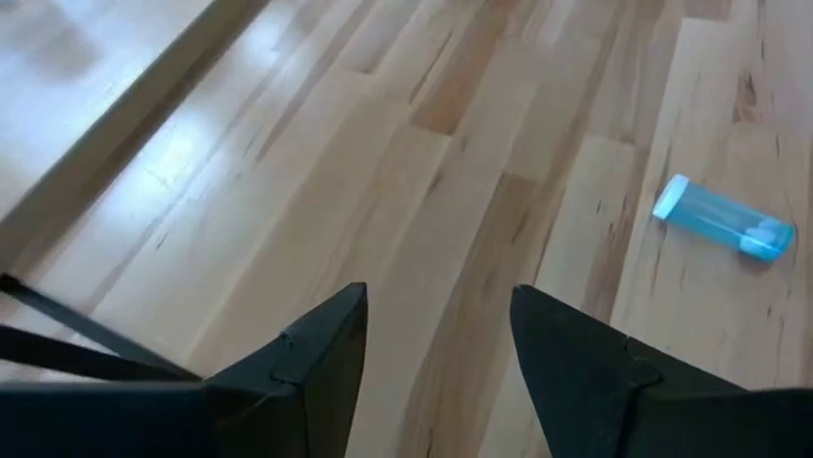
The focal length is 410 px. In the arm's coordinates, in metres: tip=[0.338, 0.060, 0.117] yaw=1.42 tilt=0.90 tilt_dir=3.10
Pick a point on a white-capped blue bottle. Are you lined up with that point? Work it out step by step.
White-capped blue bottle: pixel (690, 208)
Spot straight below the gripper: (465, 391)
Offset right in the picture: about 0.135 m
Offset up in the picture: about 0.091 m
Picture right, in the arm's axes = (cos(yaw), sin(yaw)) = (cos(1.42), sin(1.42)) = (0.150, 0.989)
Picture up, in the arm's axes = (-sin(yaw), cos(yaw)) = (-0.989, 0.150)
Move = offset right * picture right + offset up * picture up = 0.135 * (0.150, 0.989) + 0.091 * (-0.989, 0.150) = (-0.070, 0.147) m
Goal = tip + move = (0.338, 0.060) + (-0.070, 0.147) = (0.268, 0.207) m
Length of the move = sqrt((-0.070)^2 + 0.147^2) = 0.163 m
Lined up (within 0.02 m)? 0.163 >= 0.02, so no
